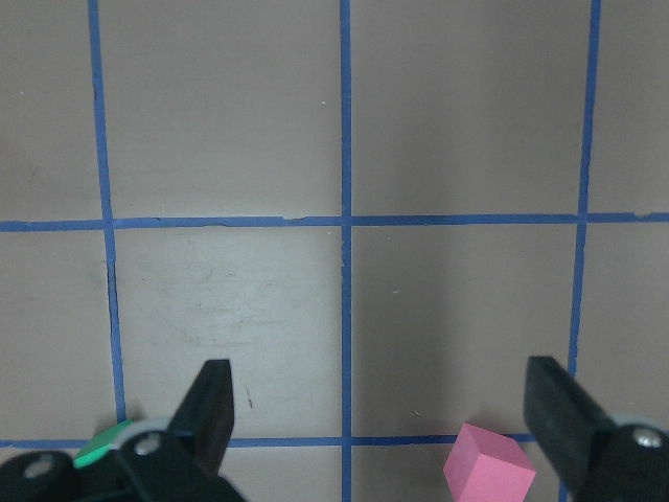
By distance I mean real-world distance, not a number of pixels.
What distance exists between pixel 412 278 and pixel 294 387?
0.169 metres

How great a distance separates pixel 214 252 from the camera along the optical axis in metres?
0.494

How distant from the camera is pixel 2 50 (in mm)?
462

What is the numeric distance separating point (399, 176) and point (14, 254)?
395 millimetres

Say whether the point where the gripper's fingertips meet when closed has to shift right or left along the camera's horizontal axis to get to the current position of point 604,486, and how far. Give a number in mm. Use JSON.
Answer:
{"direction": "right", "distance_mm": 31}

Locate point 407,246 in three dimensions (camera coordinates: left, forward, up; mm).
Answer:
(-65, 496, 3)

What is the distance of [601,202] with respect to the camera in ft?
1.618

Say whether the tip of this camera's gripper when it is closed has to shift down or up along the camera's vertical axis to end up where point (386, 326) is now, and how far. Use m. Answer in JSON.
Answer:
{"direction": "down", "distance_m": 0.042}

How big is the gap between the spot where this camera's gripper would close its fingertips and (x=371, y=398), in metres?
0.379

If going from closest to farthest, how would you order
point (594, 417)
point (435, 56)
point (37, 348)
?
point (594, 417) < point (435, 56) < point (37, 348)

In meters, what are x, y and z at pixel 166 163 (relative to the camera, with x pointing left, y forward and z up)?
(0.173, 0.480, 0.084)

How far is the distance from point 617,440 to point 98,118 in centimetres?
50.2

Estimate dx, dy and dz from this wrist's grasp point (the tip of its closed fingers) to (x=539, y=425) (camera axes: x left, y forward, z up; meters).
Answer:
(-0.042, -0.026, -0.009)

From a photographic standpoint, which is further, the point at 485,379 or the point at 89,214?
the point at 485,379

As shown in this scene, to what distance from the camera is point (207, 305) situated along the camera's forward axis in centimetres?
50.1

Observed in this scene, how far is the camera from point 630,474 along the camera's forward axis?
8.6 cm

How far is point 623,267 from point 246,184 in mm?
394

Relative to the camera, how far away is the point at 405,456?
0.528 metres

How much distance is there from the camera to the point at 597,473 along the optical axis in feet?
0.277

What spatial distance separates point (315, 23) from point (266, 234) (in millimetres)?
208

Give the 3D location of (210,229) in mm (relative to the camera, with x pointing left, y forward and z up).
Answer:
(132, 490, 20)

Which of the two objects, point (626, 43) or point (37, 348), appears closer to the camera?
point (626, 43)

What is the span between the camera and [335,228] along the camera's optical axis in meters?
0.492

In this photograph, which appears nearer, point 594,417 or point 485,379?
point 594,417

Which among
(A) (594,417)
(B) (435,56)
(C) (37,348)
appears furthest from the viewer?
(C) (37,348)

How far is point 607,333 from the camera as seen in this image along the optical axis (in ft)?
1.683

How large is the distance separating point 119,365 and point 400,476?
1.056 feet
